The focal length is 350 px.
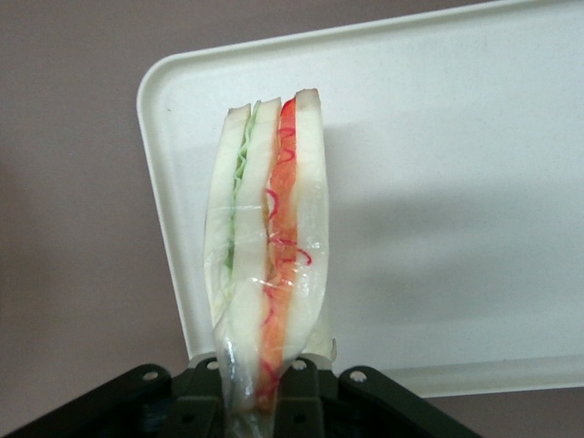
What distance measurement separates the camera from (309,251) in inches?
5.06

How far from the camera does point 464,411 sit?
0.278m

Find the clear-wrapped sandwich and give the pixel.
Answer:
(265, 252)

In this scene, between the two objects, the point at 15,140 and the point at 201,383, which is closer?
the point at 201,383

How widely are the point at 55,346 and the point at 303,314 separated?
275 mm

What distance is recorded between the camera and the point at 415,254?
0.837 ft

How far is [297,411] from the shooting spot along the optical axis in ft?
0.289

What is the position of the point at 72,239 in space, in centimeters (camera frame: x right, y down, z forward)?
(-17.3, 1.2, 27.4)

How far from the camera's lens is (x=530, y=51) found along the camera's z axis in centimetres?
22.5

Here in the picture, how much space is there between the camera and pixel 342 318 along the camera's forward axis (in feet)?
0.880

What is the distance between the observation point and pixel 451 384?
0.271m

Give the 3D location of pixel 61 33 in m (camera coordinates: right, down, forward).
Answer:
(-0.161, -0.132, 0.243)

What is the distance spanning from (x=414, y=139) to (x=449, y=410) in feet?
0.699

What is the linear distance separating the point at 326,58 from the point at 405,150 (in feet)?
0.265

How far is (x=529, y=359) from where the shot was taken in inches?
10.47

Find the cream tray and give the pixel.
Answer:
(457, 183)

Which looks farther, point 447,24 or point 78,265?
point 78,265

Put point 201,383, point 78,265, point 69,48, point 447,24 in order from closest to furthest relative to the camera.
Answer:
1. point 201,383
2. point 447,24
3. point 69,48
4. point 78,265

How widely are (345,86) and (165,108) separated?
125 millimetres
